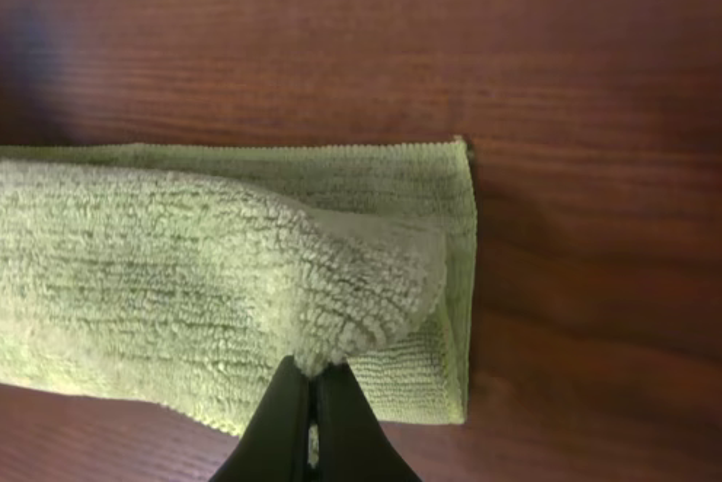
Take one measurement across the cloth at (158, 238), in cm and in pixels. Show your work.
True size ≈ 11.2 cm
Opposite edges: (157, 146), (160, 404)
Apparent size = √((160 − 157)² + (404 − 146)²) = 258 px
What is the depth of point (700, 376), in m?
0.137
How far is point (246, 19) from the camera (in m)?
0.230
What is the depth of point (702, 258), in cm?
14.6
